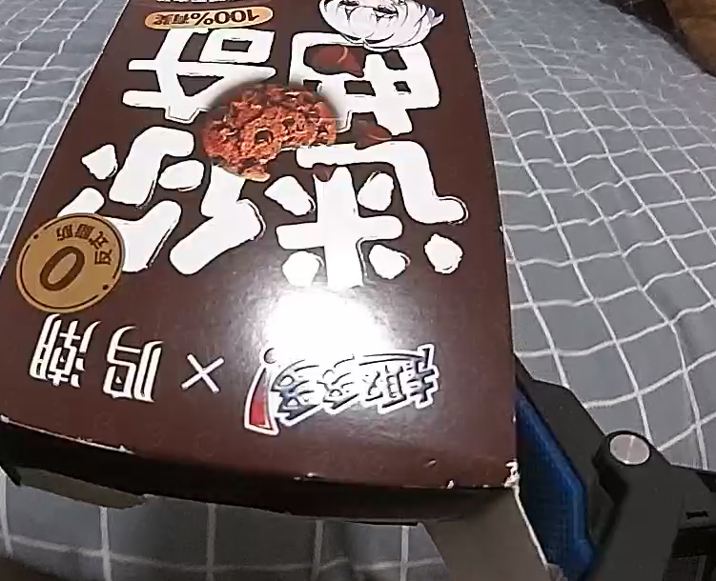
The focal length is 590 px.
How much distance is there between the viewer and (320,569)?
26.2 cm

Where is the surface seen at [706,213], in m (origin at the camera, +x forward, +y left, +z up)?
(0.443, -0.306, 0.048)

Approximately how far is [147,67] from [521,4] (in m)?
0.86

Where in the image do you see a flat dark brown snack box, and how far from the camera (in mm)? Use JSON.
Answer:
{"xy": [268, 197], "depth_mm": 104}

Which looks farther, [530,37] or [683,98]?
[530,37]

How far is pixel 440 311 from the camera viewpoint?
0.317 ft

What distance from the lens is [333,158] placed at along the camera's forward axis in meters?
0.11

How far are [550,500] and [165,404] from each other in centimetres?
6.1

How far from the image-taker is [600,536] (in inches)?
2.82

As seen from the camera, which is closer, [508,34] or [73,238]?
[73,238]

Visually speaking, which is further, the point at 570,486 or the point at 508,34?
the point at 508,34

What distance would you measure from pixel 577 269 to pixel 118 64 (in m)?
0.34

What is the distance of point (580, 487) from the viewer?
0.262 ft

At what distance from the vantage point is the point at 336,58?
0.12 metres

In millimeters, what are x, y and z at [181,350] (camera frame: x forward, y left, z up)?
(88, 27, -10)

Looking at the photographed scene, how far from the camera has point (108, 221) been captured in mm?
98

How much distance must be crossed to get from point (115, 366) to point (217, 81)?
0.07 metres

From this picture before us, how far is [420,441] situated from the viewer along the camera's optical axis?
0.282 ft
